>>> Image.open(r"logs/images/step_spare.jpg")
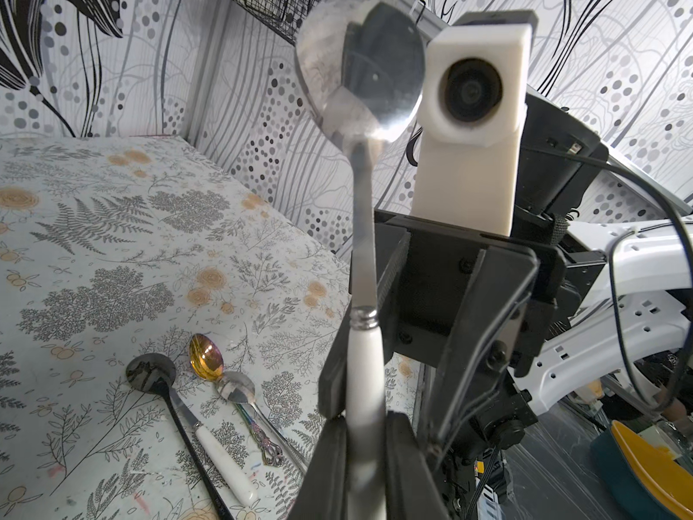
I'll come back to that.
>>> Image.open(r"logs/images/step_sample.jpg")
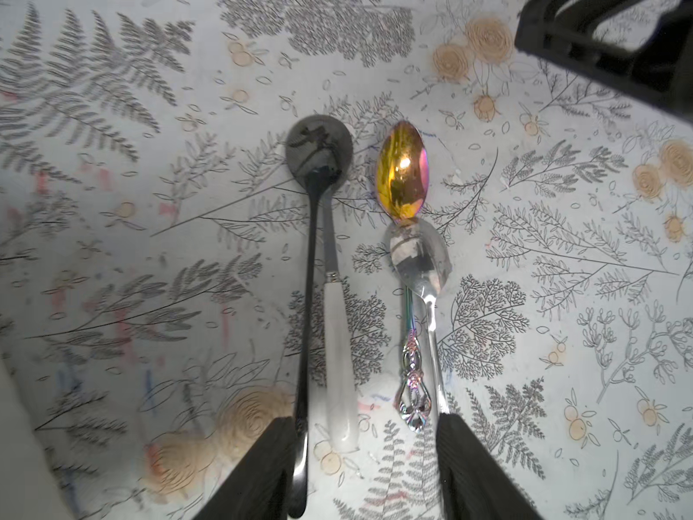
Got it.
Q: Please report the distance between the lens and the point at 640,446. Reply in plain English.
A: About 18.1 centimeters from the camera.
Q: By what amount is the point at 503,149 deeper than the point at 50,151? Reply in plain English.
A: by 3.9 centimeters
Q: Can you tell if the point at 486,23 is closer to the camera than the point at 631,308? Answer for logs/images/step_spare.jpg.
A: Yes
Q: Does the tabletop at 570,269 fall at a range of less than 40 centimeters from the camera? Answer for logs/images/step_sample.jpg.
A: Yes
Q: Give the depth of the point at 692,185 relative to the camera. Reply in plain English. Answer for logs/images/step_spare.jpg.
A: Roughly 48.4 centimeters from the viewpoint.
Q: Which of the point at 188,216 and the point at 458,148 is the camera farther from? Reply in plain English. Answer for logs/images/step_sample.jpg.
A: The point at 458,148 is the farther one.
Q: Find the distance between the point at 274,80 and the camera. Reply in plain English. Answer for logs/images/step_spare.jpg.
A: I'd estimate 64.8 centimeters.
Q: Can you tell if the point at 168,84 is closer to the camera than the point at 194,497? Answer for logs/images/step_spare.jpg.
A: No
